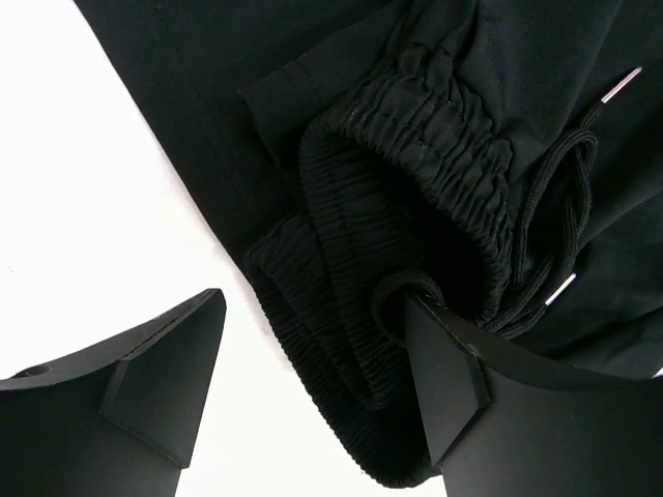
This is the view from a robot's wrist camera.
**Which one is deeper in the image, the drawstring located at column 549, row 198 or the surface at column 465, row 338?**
the drawstring located at column 549, row 198

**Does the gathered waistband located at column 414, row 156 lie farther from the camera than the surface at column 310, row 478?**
nope

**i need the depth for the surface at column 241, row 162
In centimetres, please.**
~15.8 cm

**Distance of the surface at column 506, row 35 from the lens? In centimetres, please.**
~14.5 cm

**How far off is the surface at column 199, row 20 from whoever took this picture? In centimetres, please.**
~13.7 cm

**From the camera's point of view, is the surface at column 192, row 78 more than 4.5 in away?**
yep

